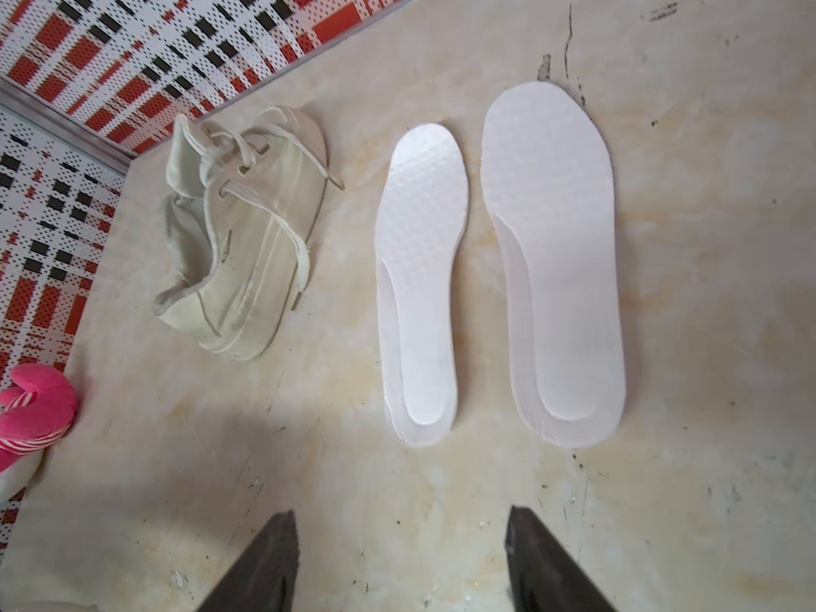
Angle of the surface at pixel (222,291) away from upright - 10°
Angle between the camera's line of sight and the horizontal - 54°
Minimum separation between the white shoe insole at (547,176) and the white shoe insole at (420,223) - 1.8 cm
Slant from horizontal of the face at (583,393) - 5°
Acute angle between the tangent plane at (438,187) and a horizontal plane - 4°
